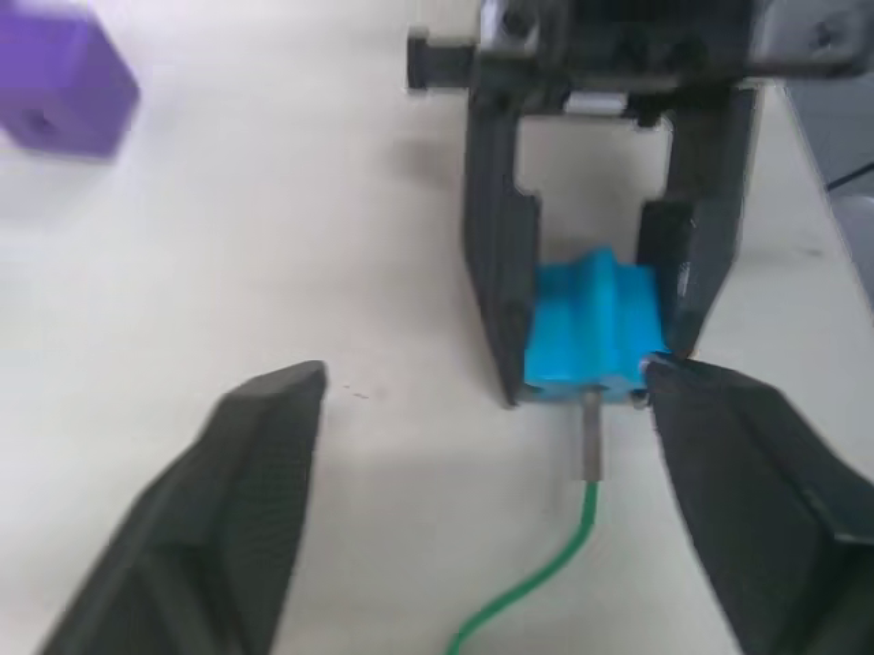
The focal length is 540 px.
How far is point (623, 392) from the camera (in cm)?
12.4
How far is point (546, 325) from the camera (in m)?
0.12
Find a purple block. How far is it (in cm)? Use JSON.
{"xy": [68, 89], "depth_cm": 14.6}
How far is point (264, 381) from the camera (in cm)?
9.0
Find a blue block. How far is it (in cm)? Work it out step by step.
Position in the image: (596, 330)
Edge pixels: (594, 385), (597, 251)
Size in the image = √((597 - 594)² + (385 - 251)²) = 134 px
True size ≈ 3.0 cm
Distance from the camera = focal length · true size / size in the image = 540 · 3.0 / 134 = 12.1 cm
